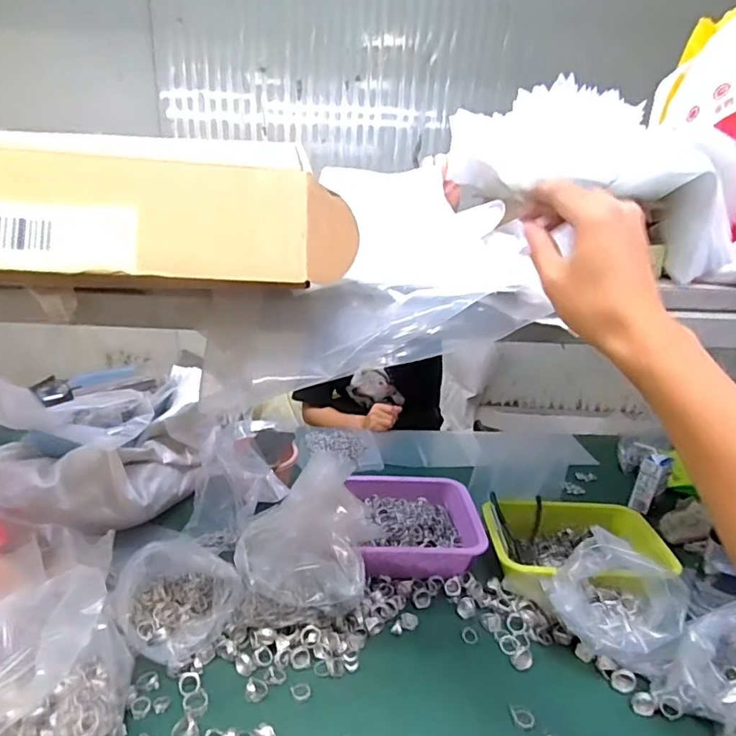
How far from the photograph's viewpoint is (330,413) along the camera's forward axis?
147.1 cm

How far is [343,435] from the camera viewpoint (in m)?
1.265

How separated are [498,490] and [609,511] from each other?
0.601 ft

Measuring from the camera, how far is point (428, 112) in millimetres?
2112

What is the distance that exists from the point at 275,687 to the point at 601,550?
457mm

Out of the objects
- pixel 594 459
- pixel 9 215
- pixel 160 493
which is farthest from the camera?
pixel 594 459

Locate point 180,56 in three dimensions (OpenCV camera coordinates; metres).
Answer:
(-0.626, -1.002, 1.989)

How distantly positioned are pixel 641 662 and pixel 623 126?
1.971 ft

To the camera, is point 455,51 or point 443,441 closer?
point 443,441

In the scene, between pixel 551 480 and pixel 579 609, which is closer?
pixel 579 609

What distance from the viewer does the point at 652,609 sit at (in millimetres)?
663

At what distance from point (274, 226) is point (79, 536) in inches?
26.46

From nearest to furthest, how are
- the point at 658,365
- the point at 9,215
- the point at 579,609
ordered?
1. the point at 658,365
2. the point at 9,215
3. the point at 579,609

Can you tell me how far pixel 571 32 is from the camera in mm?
2022

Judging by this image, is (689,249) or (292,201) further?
(689,249)

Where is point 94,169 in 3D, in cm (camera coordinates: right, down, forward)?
(-18.6, -12.8, 39.1)

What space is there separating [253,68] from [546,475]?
5.813ft

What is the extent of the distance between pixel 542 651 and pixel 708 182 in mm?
566

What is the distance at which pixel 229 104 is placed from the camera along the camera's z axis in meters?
2.070

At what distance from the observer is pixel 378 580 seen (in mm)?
787

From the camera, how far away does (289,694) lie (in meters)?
0.588

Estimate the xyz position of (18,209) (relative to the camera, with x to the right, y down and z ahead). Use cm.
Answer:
(-23.2, -10.0, 37.6)

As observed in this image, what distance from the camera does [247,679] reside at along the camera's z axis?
608mm
